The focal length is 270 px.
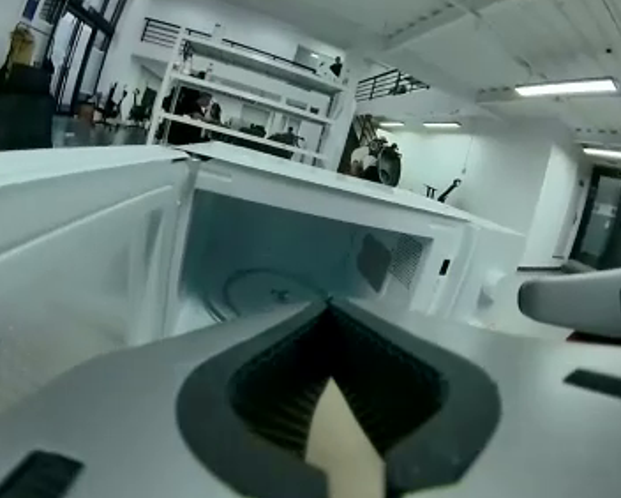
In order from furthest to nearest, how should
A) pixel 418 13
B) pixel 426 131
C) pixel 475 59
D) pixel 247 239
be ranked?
1. pixel 426 131
2. pixel 475 59
3. pixel 418 13
4. pixel 247 239

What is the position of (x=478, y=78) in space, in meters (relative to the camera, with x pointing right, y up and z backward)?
(2.671, 2.505, -3.093)

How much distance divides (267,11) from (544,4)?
3.085 meters

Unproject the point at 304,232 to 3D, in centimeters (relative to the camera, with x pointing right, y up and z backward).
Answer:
(-1.2, 3.2, -52.7)

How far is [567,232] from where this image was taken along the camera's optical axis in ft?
13.874

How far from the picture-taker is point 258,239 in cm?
51.5

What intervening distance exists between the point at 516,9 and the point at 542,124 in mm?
2904

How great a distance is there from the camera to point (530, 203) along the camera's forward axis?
3809mm

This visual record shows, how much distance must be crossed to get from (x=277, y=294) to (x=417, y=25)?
346.1 centimetres

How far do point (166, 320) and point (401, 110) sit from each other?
215.25 inches

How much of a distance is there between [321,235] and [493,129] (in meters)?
5.466

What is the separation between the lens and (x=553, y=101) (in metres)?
2.674

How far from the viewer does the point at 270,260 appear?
52.5 cm

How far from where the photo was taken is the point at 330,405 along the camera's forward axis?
0.321 metres

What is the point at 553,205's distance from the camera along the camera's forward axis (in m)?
3.808

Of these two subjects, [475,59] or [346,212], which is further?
[475,59]

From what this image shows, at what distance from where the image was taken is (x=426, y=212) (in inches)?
11.35

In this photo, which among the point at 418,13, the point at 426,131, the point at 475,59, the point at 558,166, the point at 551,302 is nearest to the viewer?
the point at 551,302

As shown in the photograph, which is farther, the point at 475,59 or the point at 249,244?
the point at 475,59

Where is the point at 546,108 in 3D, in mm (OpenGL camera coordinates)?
(3871, 2010, -2983)

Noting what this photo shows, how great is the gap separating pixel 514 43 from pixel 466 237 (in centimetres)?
346.5

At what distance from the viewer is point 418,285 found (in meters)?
0.339

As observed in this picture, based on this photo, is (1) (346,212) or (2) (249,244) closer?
(1) (346,212)
